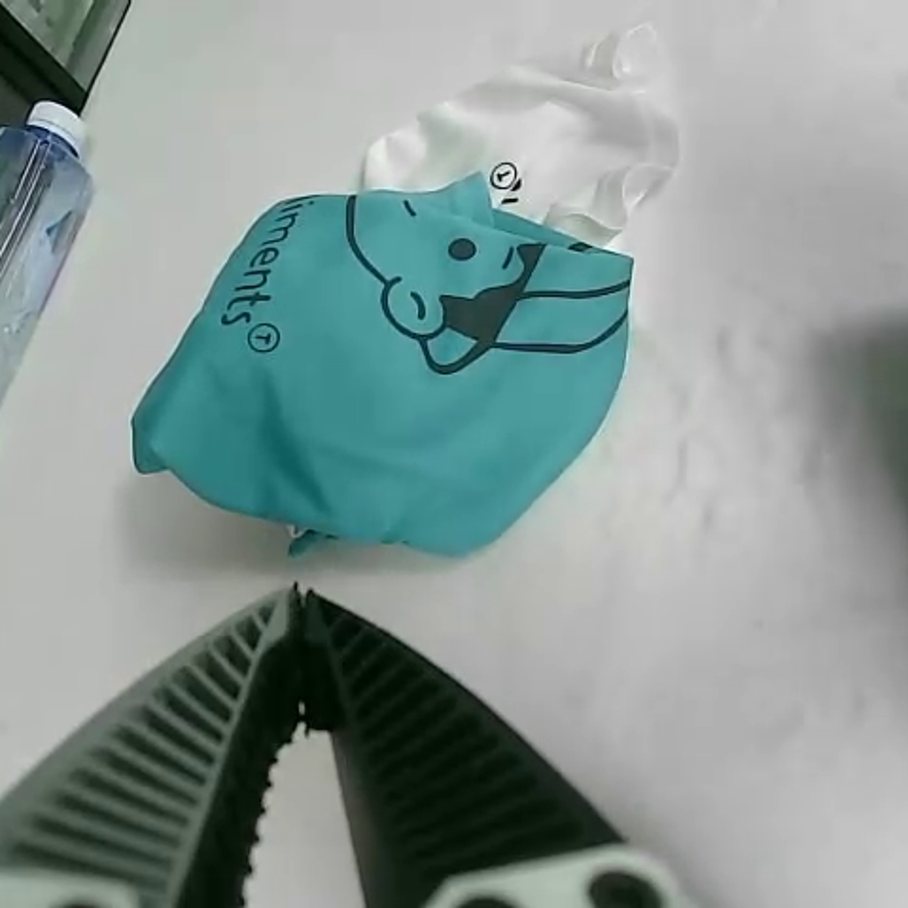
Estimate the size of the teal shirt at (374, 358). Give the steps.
Physical size ≈ 15.8 cm
Endpoints: (220, 274), (566, 464)
Size in pixels = sqrt((566 - 220)^2 + (464 - 274)^2) = 395 px
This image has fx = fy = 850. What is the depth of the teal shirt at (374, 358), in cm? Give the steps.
Distance from the camera = focal length * physical size / size in pixels = 850 * 15.8 / 395 = 34.0 cm
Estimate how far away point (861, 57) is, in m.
0.32
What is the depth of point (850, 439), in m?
0.27
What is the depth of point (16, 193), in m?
0.48
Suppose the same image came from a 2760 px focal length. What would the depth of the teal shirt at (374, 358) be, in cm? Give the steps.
Distance from the camera = focal length * physical size / size in pixels = 2760 * 15.8 / 395 = 110.4 cm
